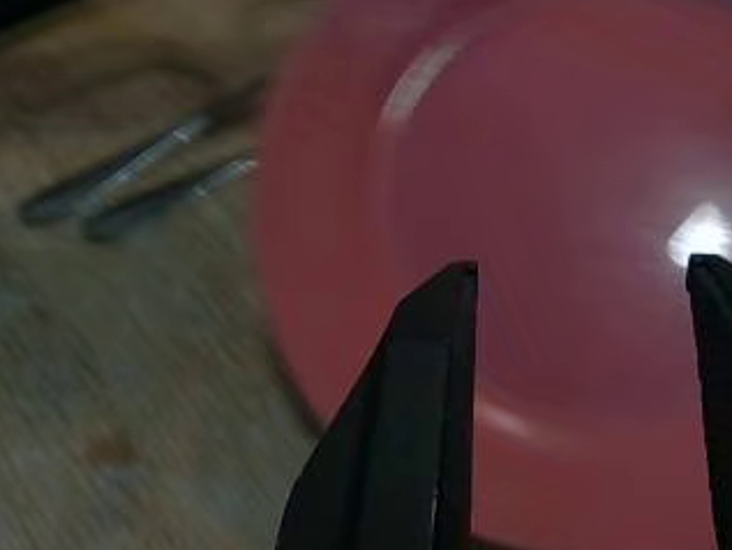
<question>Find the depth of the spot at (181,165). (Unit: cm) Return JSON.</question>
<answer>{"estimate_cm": 36.6}</answer>
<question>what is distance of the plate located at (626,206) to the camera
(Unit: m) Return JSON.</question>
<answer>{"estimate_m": 0.284}</answer>
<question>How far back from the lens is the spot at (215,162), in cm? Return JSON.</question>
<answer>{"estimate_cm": 36.3}</answer>
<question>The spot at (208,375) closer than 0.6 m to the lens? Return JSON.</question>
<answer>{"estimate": true}</answer>
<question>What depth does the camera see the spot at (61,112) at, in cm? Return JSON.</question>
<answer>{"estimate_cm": 39.6}</answer>
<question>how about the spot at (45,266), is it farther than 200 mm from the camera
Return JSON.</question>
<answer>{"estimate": true}</answer>
